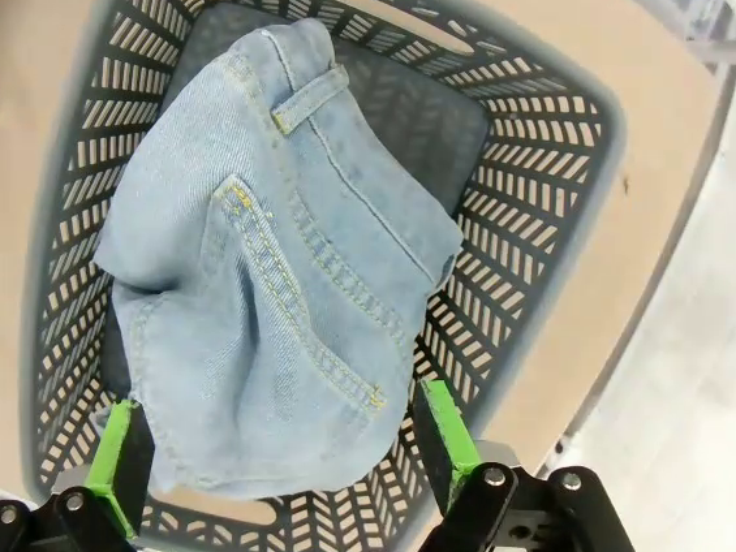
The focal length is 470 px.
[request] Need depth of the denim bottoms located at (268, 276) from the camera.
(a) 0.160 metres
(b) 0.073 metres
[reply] a
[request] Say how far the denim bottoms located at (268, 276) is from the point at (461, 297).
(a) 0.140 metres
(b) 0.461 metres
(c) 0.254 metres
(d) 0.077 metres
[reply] a
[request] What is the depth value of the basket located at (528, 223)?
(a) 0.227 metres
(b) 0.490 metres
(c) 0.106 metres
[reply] a
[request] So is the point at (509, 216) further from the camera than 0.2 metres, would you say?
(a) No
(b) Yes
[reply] b
